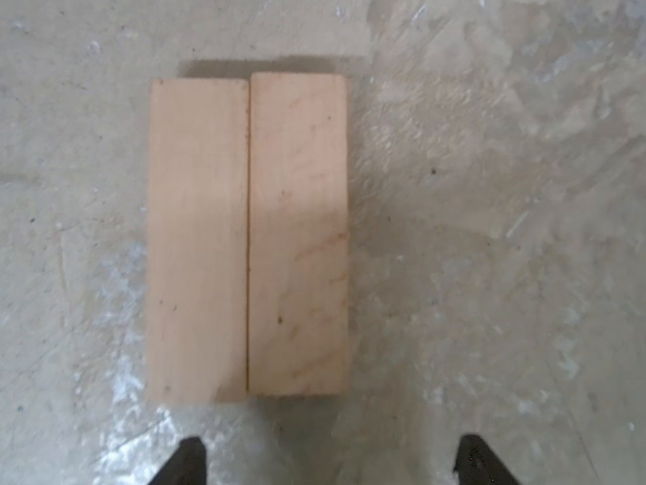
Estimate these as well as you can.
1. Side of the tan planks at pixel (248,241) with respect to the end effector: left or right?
left
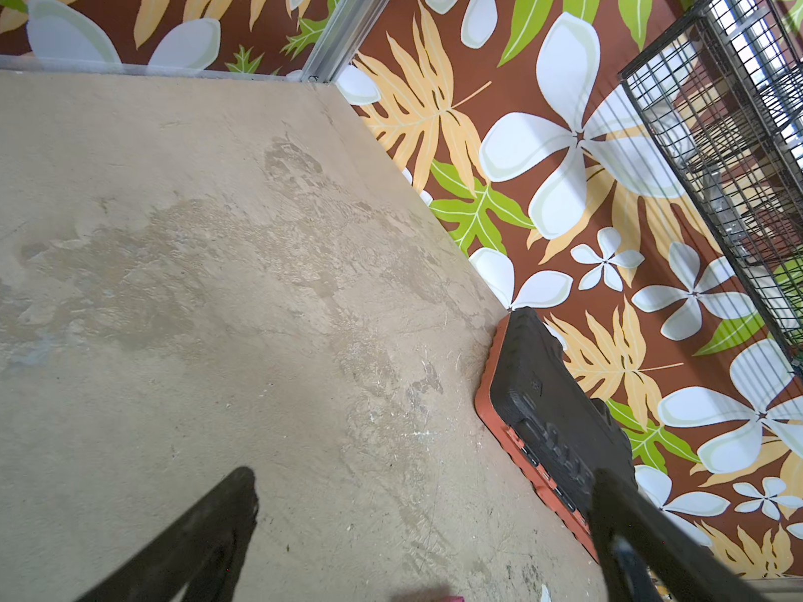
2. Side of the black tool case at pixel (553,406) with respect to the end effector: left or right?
right
